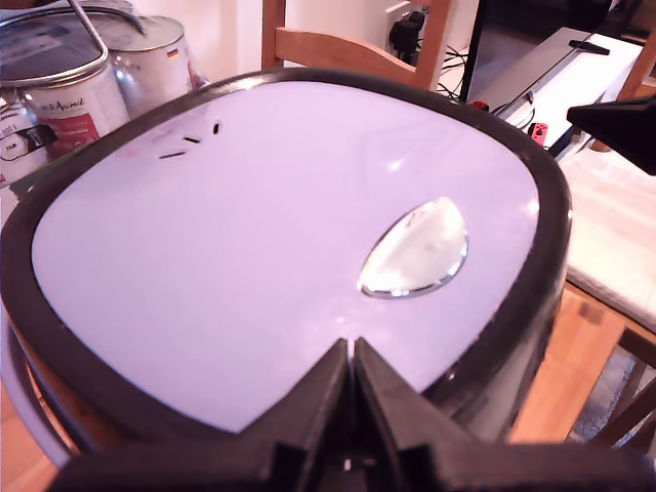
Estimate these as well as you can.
Q: Would you say point (x=352, y=379) lies more than 2 inches from where the camera is?
a: No
b: Yes
A: b
Q: Find the distance between point (x=291, y=426) and the camera.
a: 3.3 inches
b: 2.3 inches
A: a
Q: How far is point (x=210, y=473) from where the picture was taken?
a: 0.3 inches
b: 0.6 inches
c: 1.1 inches
d: 2.1 inches
A: d
